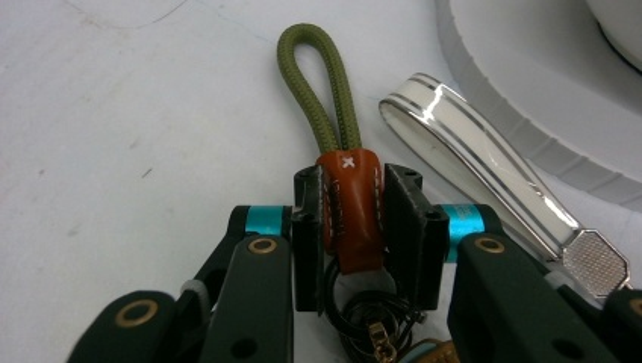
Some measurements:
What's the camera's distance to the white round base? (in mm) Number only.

114

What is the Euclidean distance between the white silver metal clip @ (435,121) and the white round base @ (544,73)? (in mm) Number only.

47

